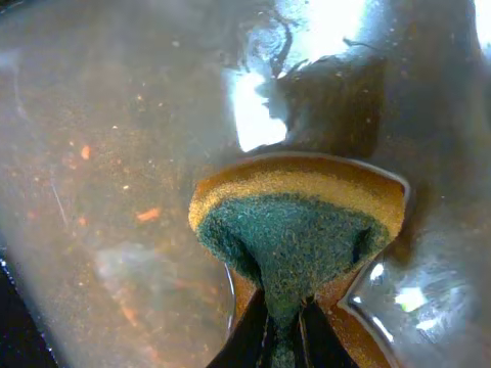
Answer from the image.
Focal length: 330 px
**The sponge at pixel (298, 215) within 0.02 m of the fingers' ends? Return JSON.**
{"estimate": false}

